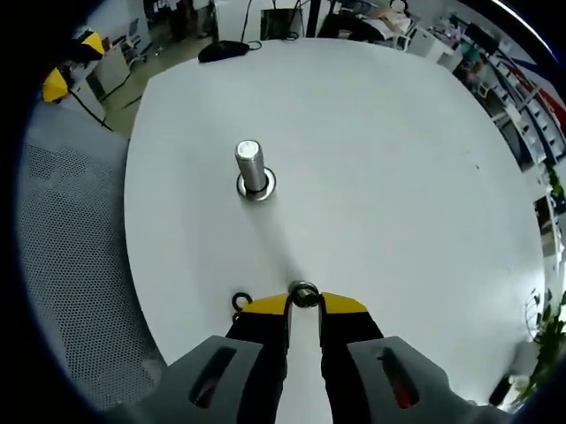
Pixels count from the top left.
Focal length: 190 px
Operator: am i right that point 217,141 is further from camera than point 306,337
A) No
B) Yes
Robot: B
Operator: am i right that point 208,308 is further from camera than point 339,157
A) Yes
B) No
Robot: B
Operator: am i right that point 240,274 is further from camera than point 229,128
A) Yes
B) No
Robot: B
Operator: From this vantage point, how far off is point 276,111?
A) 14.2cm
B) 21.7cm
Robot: B
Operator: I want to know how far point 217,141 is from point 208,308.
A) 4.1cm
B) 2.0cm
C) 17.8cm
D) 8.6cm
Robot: C
